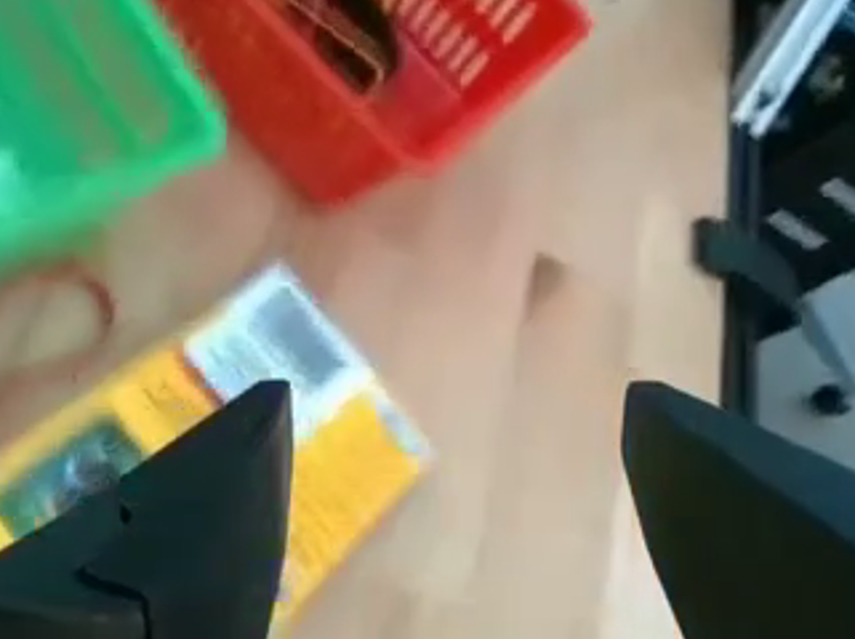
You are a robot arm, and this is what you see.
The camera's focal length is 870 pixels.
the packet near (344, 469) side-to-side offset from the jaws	Left by 0.020m
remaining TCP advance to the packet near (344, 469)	0.097m
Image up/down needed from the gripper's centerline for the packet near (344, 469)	Down
